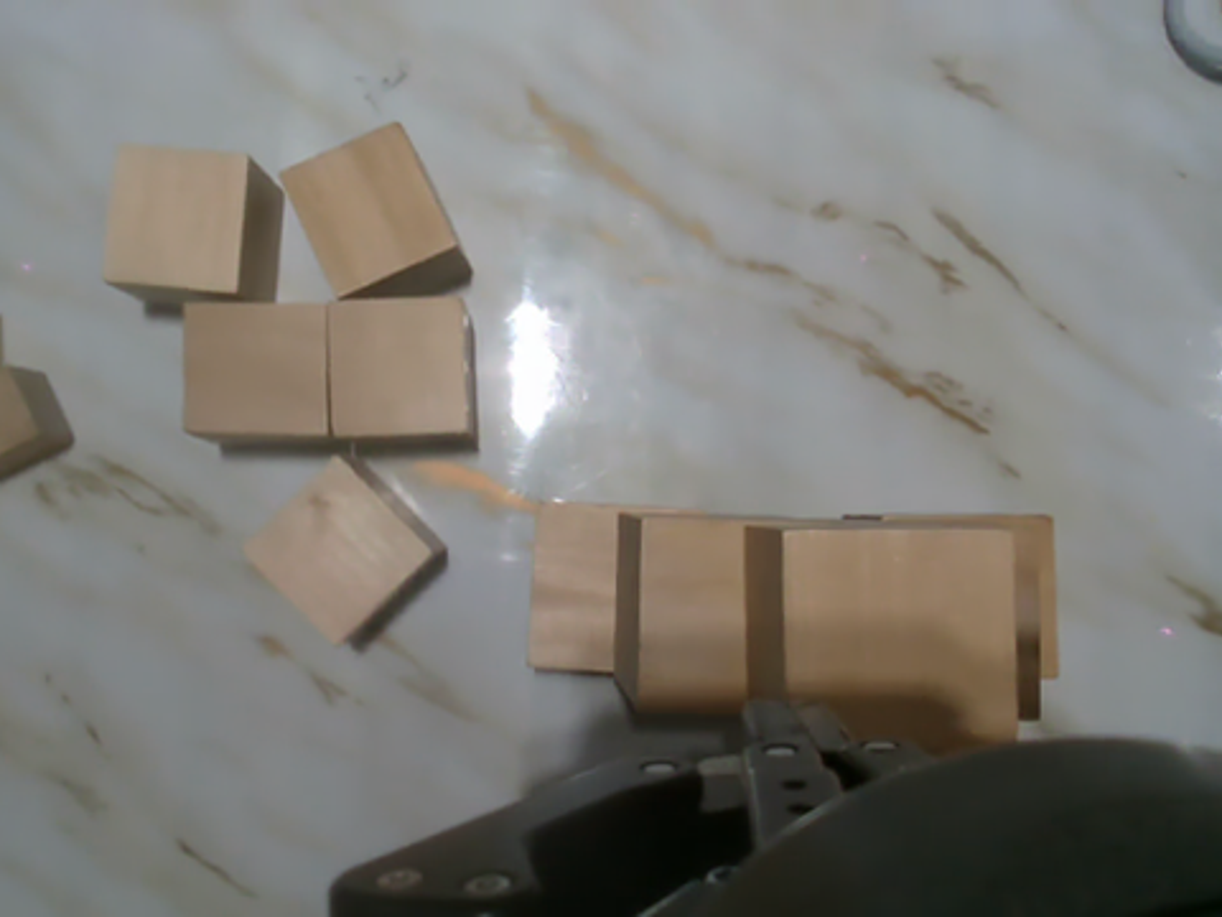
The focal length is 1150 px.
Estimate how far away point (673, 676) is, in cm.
34.3
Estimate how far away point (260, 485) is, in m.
0.457
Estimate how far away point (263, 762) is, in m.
0.453
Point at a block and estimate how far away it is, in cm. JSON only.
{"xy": [362, 194], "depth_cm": 41.3}
